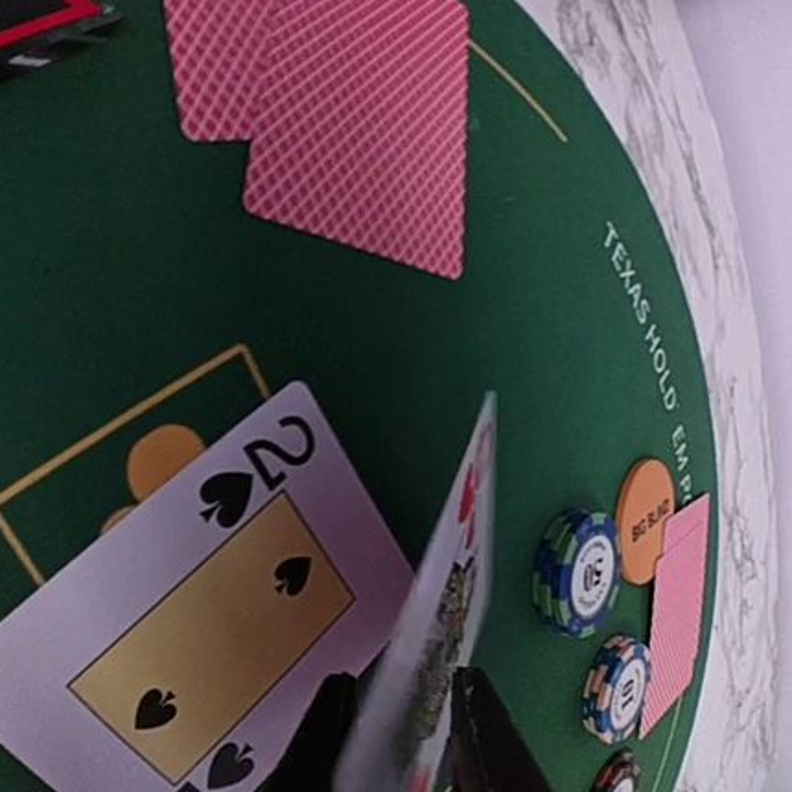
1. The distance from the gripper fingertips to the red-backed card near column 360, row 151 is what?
I estimate 0.113 m.
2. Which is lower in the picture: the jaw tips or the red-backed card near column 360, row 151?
In the picture, the jaw tips appear lower than the red-backed card near column 360, row 151.
